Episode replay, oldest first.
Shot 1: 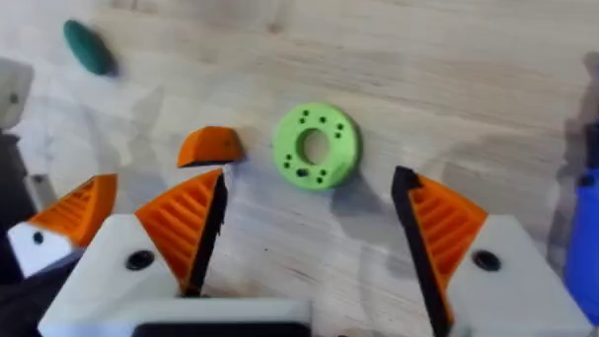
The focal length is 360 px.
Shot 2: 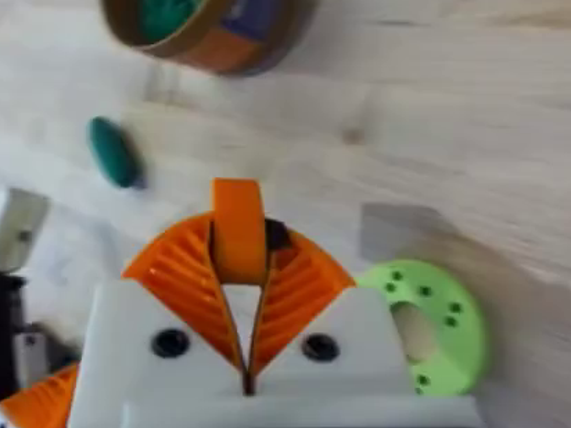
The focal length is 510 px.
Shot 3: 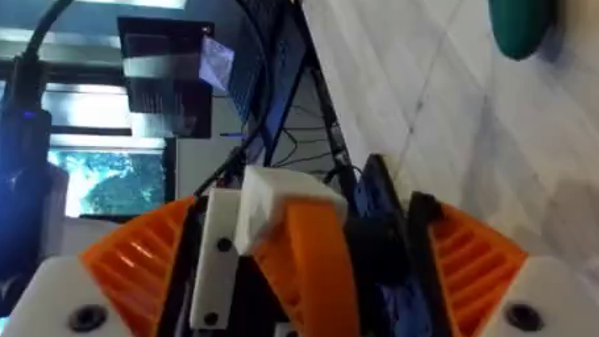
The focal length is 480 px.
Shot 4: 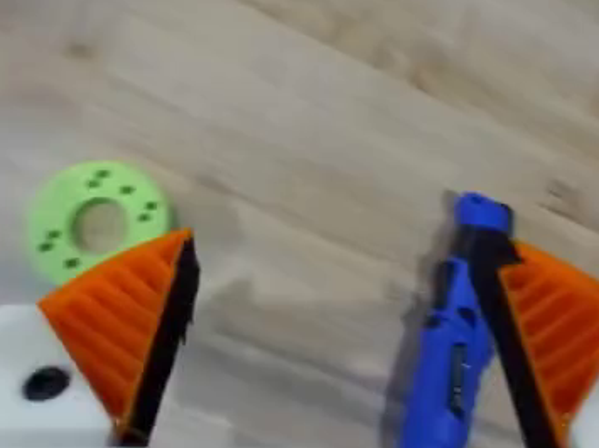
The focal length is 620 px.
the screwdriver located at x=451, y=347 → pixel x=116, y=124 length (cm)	27.6
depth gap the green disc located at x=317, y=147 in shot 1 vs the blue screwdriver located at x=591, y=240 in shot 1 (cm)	11.1
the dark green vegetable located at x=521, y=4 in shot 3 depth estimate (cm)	26.0
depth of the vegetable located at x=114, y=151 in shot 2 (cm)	48.1
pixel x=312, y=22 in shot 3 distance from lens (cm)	77.7
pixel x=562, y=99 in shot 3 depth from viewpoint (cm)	26.3
